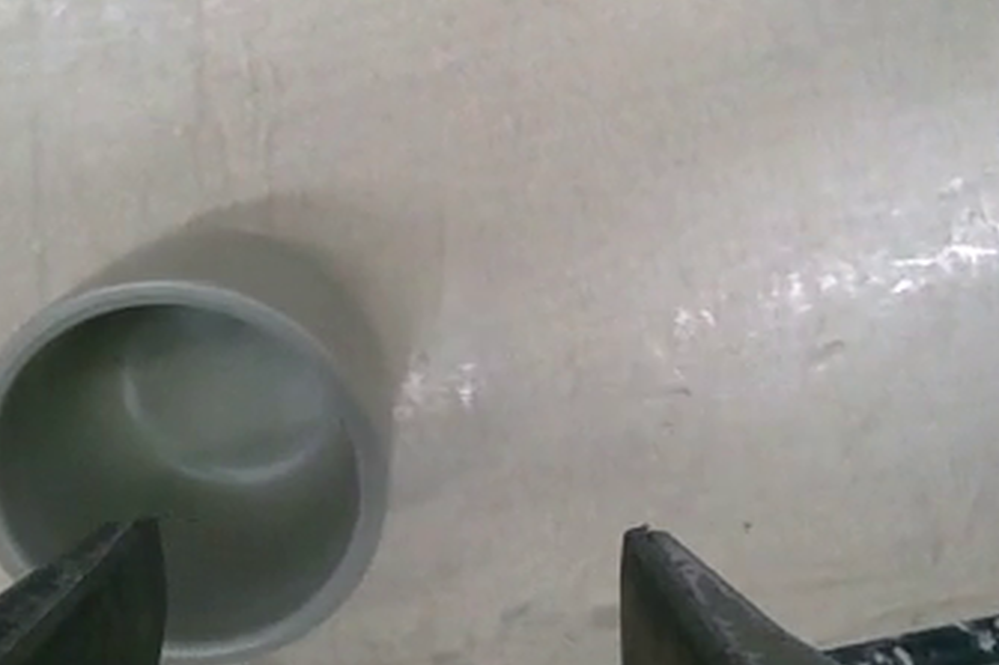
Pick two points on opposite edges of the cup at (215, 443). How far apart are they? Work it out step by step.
Physical size ≈ 6.4 cm
Endpoints: (18, 331), (378, 536)
Size in the image = sqrt((378 - 18)^2 + (536 - 331)^2) = 414 px
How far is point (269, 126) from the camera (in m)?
0.237
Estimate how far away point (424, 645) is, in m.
0.271
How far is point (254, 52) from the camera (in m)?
0.232
